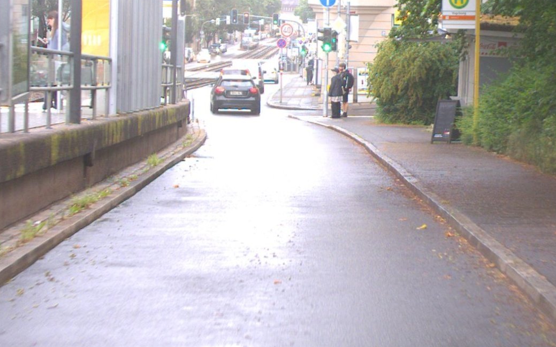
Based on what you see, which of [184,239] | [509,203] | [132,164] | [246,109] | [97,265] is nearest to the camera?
[97,265]

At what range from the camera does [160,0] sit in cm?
3330

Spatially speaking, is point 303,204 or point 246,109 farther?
point 246,109

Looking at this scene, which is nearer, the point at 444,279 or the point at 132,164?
the point at 444,279

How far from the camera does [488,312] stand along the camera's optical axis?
39.8ft

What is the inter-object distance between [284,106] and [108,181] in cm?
4329

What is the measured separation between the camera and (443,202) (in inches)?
872

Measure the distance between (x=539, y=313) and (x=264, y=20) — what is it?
64.7 m

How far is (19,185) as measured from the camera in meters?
16.9

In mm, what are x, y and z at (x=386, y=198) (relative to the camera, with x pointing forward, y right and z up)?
(23367, 1375, -312)

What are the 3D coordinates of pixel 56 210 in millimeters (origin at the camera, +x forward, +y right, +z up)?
(19382, -2314, -384)

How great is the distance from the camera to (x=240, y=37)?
7616 cm

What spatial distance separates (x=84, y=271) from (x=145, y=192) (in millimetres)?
9293

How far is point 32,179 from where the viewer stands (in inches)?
691

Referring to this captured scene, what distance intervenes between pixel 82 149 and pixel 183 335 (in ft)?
32.3

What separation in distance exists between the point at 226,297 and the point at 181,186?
506 inches

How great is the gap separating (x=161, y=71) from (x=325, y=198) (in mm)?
11092

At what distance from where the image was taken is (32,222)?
17.5 meters

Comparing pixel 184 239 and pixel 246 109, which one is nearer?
pixel 184 239

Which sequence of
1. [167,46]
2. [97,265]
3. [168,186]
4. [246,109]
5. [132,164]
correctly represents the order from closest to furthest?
[97,265] < [168,186] < [132,164] < [167,46] < [246,109]

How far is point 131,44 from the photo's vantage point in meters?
28.1

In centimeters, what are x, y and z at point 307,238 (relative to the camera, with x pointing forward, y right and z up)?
(1749, 28, -62)

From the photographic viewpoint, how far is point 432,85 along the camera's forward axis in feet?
180
